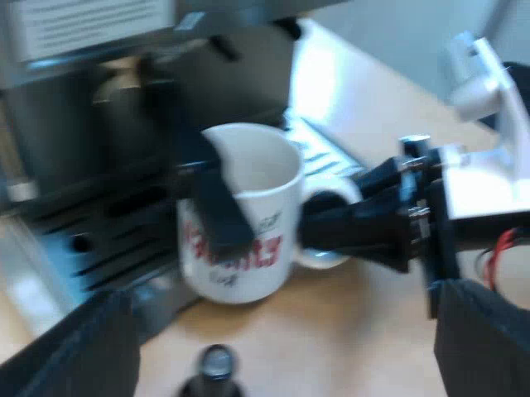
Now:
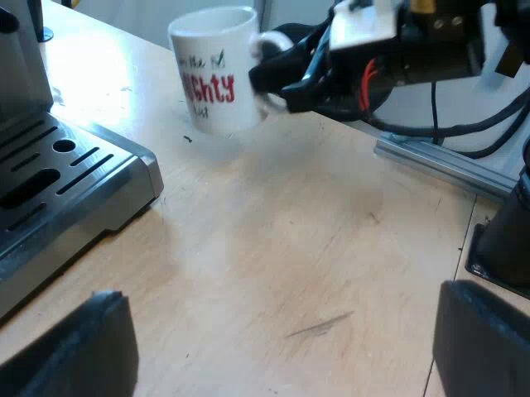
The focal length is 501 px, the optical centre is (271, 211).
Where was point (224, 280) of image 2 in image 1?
[414, 304]
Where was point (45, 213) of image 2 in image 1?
hidden
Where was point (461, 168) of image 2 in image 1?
out of view
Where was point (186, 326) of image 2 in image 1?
[374, 337]
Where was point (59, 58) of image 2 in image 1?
hidden
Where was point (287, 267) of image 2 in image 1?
hidden
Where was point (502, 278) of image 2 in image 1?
out of view
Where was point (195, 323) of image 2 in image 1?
[383, 337]
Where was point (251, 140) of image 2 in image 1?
hidden
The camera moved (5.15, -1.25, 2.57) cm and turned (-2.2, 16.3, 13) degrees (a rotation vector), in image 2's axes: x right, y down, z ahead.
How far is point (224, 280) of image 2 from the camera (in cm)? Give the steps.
In image 1: (414, 304)
Lens distortion: small
With the camera's turn undone = (414, 304) rotated by (2.2, -16.3, -13) degrees = (283, 264)
Disparity in x = 283 - 224 = 59 px
Pixels from centre = 283 - 271 = 12 px
Depth = (focal length * move right - pixels from centre * move ahead) / disparity = (501 * 5.15 - 12 * 2.57) / 59 = (2580.15 - 30.84) / 59 = 2549.31 / 59 = 43.2 cm
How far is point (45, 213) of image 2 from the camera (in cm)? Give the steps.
In image 1: hidden, so can't triangulate
Depth ≈ 38.5 cm
